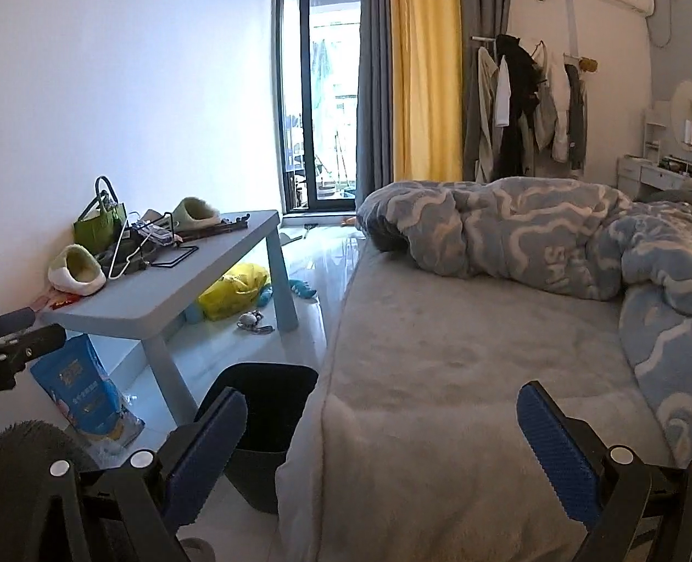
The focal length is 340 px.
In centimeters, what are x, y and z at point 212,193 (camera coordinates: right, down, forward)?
(-70.5, -45.5, 162.7)

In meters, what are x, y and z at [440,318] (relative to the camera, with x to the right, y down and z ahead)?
(0.136, 0.054, 0.473)

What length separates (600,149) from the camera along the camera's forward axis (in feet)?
6.107

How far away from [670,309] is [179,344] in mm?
1477

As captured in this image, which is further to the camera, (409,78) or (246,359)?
(409,78)

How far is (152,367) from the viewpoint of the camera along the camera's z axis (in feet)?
1.893

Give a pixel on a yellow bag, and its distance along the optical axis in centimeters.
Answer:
(234,296), 141.4 centimeters

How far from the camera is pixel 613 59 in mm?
1512

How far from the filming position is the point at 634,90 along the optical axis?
5.107ft

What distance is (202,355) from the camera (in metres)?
1.171

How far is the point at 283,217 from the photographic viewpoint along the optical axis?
8.701 feet

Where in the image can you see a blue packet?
[83, 389]

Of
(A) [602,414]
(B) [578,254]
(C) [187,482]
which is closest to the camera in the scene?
(C) [187,482]

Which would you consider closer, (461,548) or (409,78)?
(461,548)

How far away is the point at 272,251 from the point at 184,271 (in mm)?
501

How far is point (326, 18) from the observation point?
2.059 metres

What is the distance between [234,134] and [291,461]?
74.84 inches

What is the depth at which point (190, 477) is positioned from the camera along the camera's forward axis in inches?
2.86

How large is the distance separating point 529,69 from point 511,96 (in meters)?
0.253
